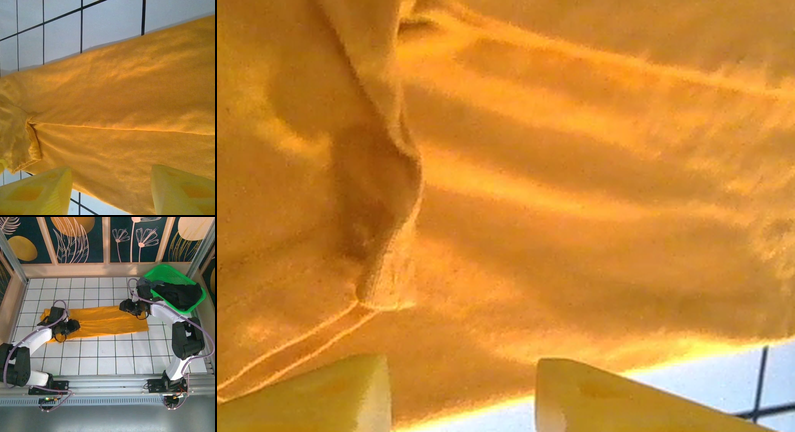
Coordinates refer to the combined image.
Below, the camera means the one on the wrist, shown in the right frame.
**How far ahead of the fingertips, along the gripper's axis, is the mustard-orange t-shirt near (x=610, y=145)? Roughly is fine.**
11 centimeters

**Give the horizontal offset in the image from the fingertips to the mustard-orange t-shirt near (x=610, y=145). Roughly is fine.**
5 centimeters to the right

